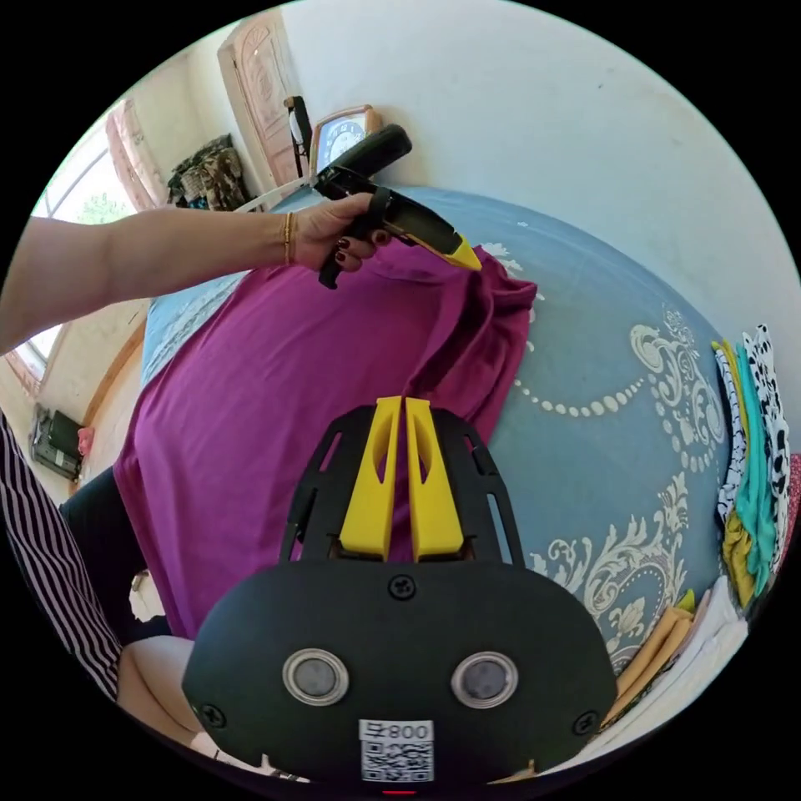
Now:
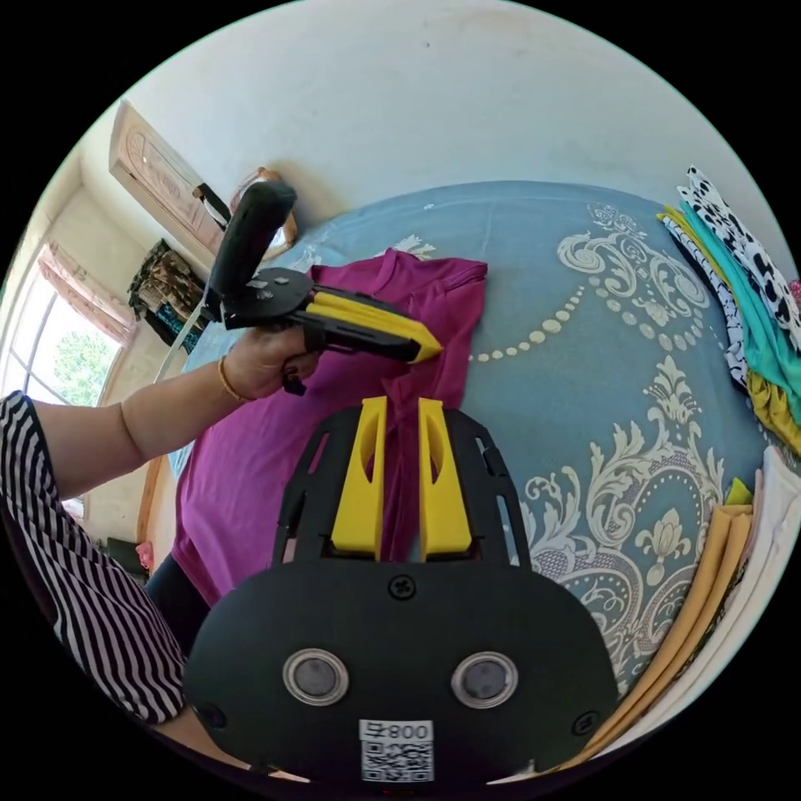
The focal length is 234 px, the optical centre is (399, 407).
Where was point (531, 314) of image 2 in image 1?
[596, 384]
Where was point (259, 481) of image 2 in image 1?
[245, 431]
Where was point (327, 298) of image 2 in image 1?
moved
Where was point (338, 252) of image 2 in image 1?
hidden
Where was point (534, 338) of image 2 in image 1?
[595, 408]
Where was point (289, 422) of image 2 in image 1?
[306, 378]
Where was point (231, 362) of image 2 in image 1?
moved
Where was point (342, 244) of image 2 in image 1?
hidden
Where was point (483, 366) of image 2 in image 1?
[544, 414]
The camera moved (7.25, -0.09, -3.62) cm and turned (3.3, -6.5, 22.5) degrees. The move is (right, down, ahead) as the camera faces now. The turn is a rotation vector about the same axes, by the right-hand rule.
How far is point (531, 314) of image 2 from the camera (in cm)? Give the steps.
In image 1: (596, 384)
Lens distortion: too large to triangulate
Depth by eye ≈ 21.9 cm
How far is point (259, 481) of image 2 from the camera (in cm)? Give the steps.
In image 1: (245, 431)
Lens distortion: too large to triangulate
Depth by eye ≈ 28.1 cm
